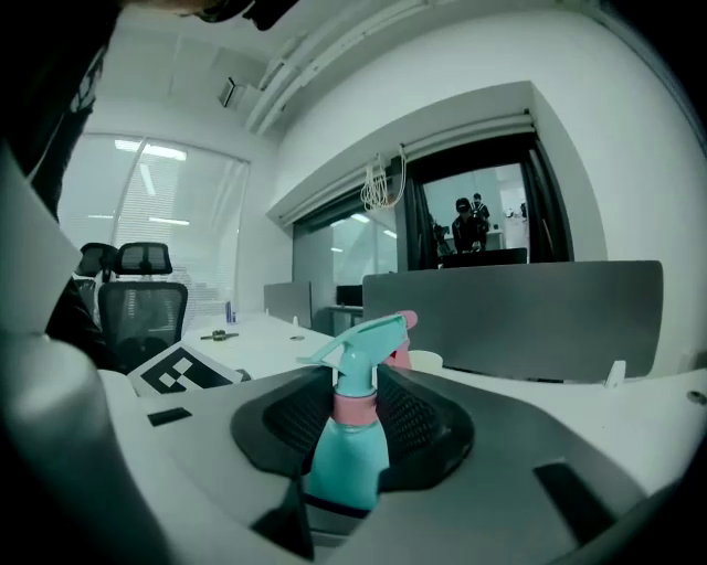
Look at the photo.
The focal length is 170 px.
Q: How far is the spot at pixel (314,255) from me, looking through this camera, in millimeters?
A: About 1776 mm.
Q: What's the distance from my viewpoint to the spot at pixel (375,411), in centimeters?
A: Its depth is about 9.6 cm.
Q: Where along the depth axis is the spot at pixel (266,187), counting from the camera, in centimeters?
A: The depth is 156.6 cm.
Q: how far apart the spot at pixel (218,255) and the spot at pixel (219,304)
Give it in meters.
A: 0.452 m
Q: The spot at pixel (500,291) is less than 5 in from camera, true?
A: No.
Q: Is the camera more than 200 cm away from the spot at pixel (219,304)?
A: No.
